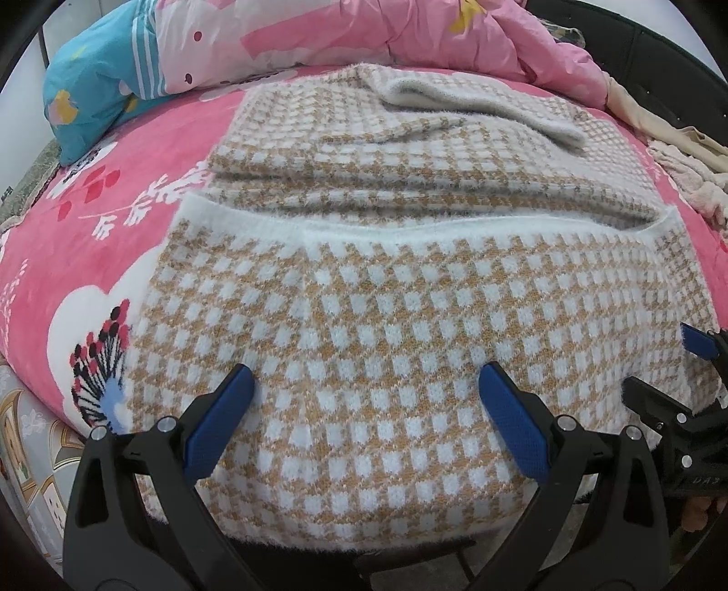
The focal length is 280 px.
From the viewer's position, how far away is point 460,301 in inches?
4.34

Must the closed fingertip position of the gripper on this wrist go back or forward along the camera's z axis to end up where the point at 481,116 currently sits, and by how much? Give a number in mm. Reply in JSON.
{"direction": "forward", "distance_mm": 33}

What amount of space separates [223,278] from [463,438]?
0.125 metres

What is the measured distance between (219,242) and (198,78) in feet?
1.579

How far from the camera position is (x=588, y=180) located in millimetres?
127

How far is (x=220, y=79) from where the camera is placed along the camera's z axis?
0.360 m

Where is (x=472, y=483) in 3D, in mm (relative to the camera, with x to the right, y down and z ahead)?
(40, 74, 82)

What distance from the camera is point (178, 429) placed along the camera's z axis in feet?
0.199

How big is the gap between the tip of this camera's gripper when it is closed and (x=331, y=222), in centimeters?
7.6

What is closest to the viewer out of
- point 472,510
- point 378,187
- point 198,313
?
point 472,510

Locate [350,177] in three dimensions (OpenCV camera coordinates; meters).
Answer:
(-0.008, -0.062, 0.146)

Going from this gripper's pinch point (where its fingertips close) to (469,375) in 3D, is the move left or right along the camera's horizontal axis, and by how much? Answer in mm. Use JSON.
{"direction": "right", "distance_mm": 41}

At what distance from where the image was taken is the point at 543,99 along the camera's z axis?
21.5 centimetres

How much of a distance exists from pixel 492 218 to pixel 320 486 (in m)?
0.138

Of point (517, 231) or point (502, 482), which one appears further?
point (517, 231)

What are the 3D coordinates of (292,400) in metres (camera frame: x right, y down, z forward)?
(-0.029, 0.044, 0.103)

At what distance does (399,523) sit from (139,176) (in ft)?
1.191

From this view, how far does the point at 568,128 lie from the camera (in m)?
0.170

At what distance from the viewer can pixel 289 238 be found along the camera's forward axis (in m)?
0.126

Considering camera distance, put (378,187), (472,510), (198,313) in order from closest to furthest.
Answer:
(472,510)
(198,313)
(378,187)

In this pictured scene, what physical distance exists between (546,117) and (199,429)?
0.323 m

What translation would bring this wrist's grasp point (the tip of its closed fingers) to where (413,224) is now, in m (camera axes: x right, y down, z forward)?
(0.027, -0.071, 0.020)

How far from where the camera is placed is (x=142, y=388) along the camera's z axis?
90 mm

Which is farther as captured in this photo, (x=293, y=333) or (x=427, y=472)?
(x=293, y=333)

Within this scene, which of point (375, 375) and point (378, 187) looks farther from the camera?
point (378, 187)

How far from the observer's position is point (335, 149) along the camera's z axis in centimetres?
15.1

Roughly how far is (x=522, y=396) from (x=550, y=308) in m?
0.047
